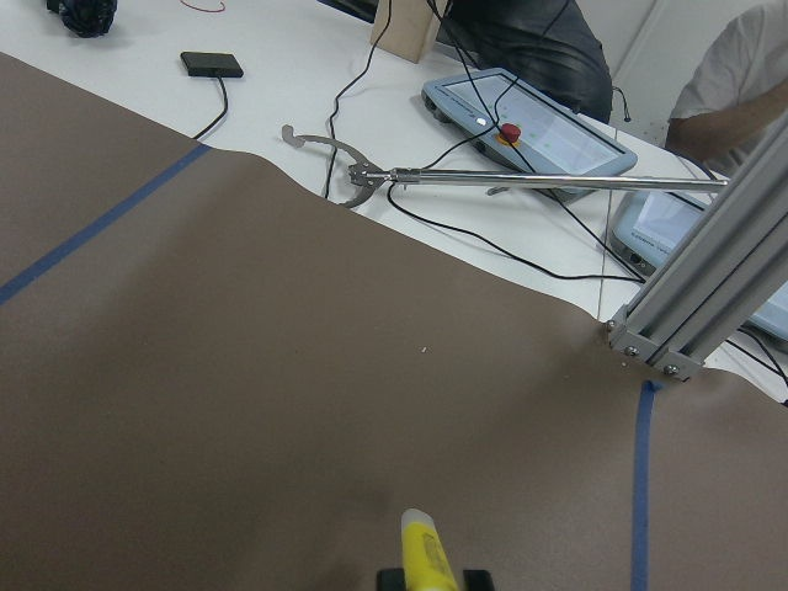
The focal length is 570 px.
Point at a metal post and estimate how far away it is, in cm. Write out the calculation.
Pixel: (702, 277)
Opposite edges: (696, 226), (776, 291)
Apparent size = sqrt((776 - 696)^2 + (291 - 226)^2) = 103 px
Real size ≈ 6.6 cm
Distance from the camera = focal length * real size / apparent size = 570 * 6.6 / 103 = 36.5 cm
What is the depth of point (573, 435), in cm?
37.7
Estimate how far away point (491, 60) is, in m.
1.187
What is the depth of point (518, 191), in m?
0.793
